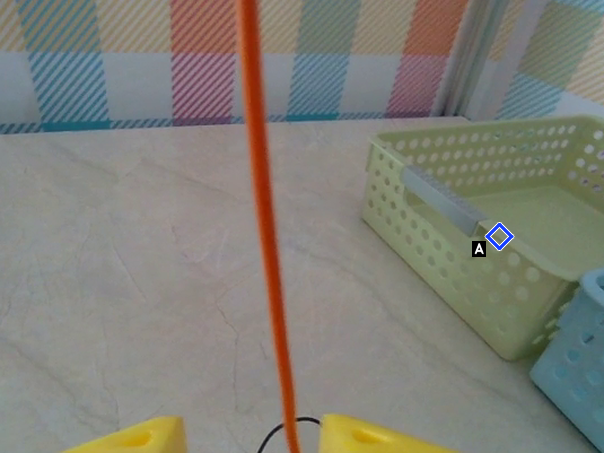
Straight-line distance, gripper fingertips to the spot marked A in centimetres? about 24.1cm
